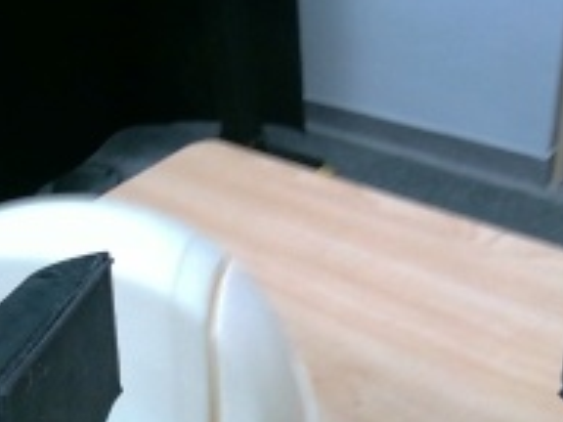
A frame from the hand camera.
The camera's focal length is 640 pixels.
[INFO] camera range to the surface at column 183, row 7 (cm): 161
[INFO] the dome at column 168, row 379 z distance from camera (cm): 14
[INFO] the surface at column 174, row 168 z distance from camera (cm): 60
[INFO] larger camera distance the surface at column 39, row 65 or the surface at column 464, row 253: surface at column 39, row 65
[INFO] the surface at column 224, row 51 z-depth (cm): 162
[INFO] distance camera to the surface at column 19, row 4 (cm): 135
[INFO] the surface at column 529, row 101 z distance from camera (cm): 151
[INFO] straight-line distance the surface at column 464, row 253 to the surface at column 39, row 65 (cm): 123
